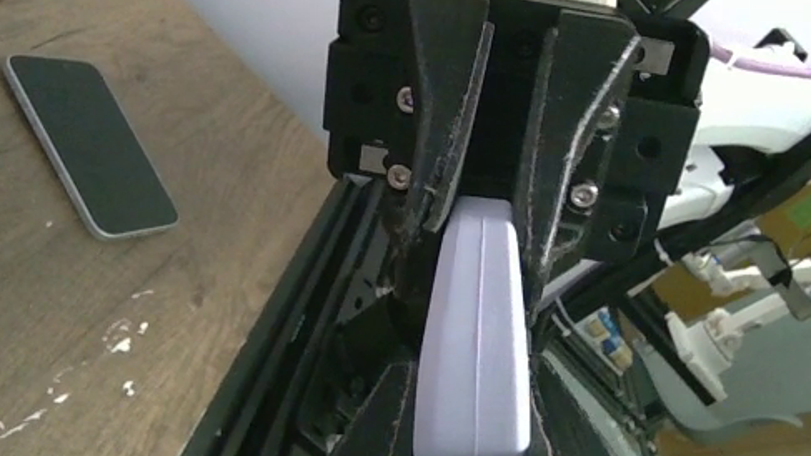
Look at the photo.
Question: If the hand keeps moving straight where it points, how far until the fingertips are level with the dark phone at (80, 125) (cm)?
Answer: Approximately 34.5 centimeters.

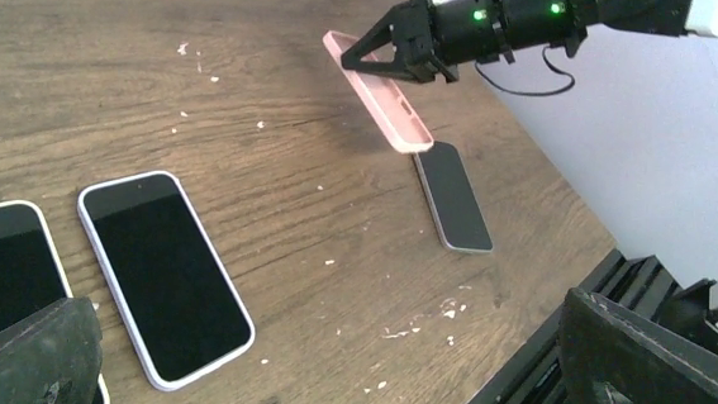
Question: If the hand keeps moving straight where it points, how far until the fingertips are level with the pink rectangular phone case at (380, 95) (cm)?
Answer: Approximately 42.3 centimeters.

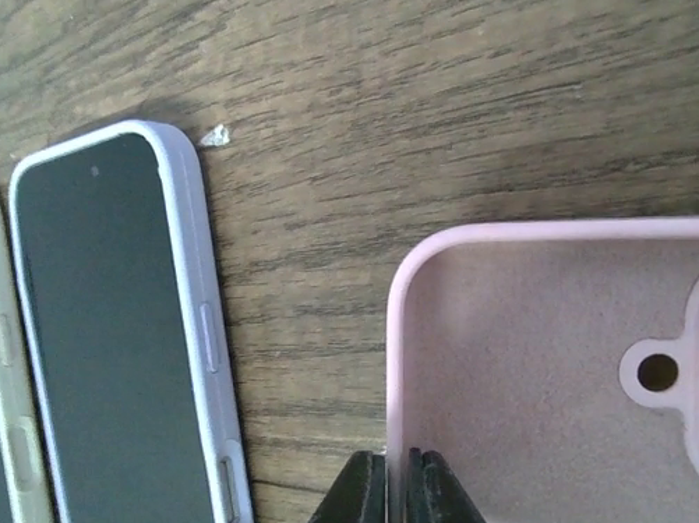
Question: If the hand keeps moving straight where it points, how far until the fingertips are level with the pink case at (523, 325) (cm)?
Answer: Approximately 1.7 centimeters.

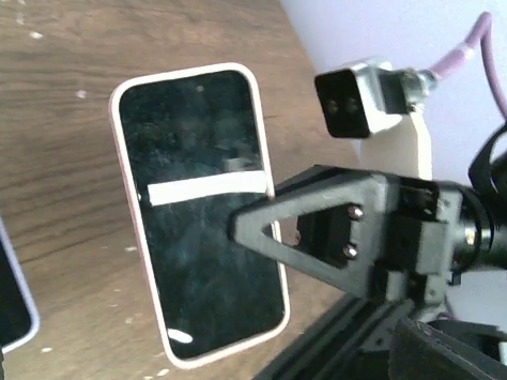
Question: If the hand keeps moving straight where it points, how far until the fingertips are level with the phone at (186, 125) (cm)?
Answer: Approximately 12.4 centimeters.

